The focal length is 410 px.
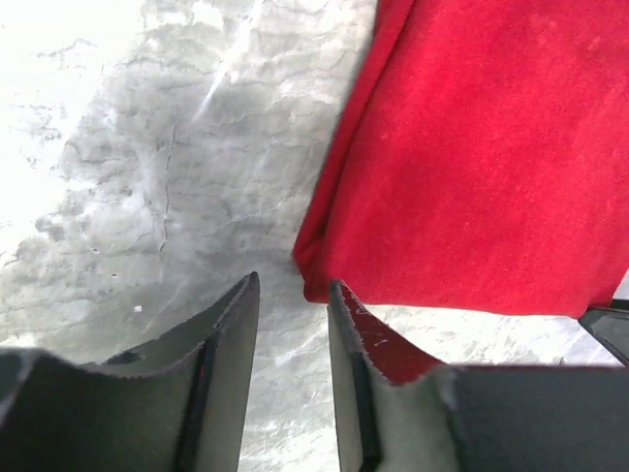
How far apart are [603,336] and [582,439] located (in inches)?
11.27

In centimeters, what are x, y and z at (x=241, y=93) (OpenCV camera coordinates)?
(-2.4, -4.6, 13.1)

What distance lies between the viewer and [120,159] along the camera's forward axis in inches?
4.79

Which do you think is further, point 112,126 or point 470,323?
point 470,323

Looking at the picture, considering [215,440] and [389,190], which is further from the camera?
[389,190]

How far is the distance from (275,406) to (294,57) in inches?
5.96

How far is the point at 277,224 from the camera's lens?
6.12 inches

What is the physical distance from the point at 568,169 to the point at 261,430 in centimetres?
20.5

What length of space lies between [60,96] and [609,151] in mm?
263

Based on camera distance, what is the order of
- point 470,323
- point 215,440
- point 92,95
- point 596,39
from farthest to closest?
point 470,323
point 596,39
point 92,95
point 215,440

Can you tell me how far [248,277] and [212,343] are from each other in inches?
2.33

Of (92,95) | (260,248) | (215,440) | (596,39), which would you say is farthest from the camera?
(596,39)

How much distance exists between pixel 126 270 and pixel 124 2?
0.08 m

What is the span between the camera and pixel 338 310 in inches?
4.48

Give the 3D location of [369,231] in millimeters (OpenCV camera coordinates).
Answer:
(22, -2, 165)

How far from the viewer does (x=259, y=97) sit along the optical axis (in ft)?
0.44

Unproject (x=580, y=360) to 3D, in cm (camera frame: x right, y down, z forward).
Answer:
(22.5, 10.6, 34.0)

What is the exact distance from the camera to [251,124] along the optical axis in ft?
0.45

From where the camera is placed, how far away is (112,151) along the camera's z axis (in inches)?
4.72

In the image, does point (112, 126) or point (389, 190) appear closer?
point (112, 126)

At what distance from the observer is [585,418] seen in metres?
0.03

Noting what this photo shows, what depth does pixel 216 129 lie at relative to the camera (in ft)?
0.43

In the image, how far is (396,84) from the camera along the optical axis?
147 millimetres
